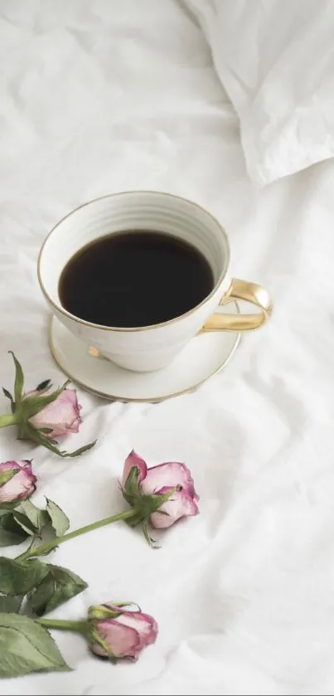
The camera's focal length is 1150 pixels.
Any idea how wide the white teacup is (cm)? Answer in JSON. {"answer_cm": 10.2}
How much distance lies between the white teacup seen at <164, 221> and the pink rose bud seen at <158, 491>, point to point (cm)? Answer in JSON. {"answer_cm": 17.6}
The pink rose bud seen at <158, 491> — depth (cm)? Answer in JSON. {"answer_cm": 59.6}
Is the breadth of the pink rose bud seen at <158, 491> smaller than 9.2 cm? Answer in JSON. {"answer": true}
